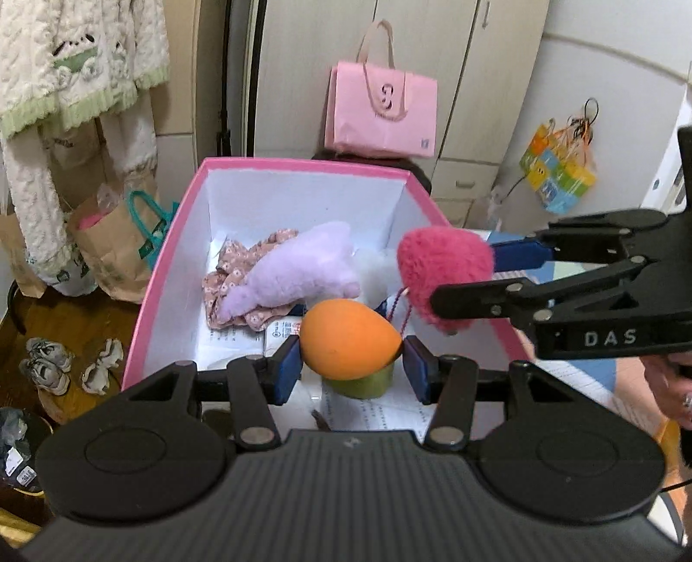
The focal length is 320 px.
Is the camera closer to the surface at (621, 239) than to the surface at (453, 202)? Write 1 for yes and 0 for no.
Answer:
1
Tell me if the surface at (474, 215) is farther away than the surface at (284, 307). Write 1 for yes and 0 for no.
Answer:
1
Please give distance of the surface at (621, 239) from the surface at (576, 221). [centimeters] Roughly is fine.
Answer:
4
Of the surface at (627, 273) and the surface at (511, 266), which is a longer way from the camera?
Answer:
surface at (511, 266)
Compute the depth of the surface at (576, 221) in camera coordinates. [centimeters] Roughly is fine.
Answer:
17
